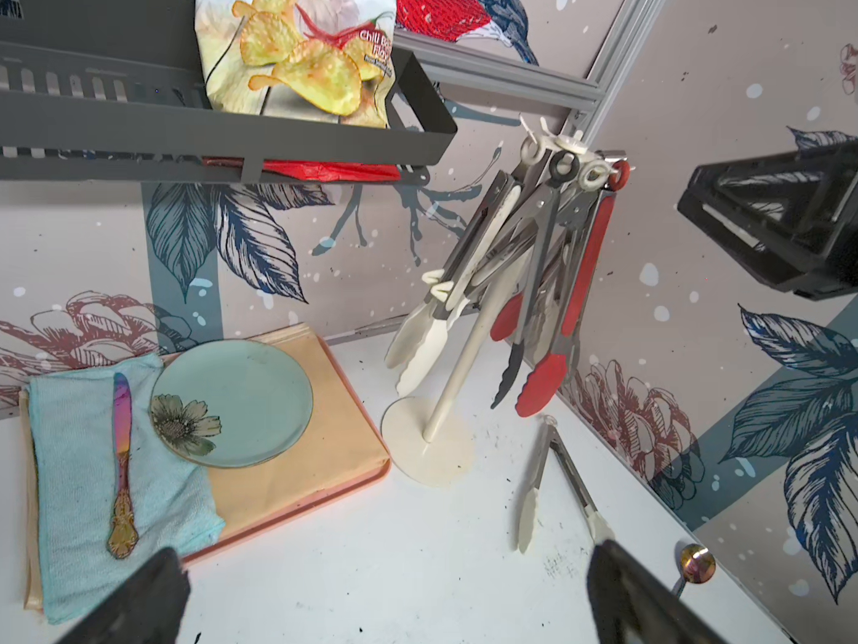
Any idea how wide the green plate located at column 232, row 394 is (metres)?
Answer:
About 0.196 m
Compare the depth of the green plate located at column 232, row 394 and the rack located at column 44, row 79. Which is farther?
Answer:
The green plate
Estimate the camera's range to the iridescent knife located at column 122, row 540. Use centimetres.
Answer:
About 40.2 cm
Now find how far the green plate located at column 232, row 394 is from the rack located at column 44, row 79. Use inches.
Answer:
About 14.3 in
